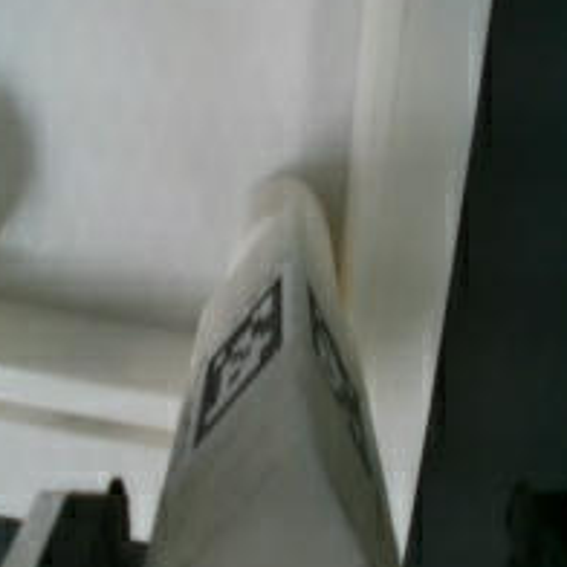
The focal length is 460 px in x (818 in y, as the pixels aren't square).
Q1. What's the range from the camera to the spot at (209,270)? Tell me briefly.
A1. Maybe 15.1 cm.

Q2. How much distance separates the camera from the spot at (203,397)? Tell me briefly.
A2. Looks like 8.9 cm.

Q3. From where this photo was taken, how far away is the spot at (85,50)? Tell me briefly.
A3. Close to 13.7 cm.

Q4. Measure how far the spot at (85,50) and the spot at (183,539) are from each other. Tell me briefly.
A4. Somewhere around 10.4 cm.

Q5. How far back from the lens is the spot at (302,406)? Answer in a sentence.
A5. Its depth is about 6.3 cm.

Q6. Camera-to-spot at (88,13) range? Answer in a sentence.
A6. It's 13.5 cm away.

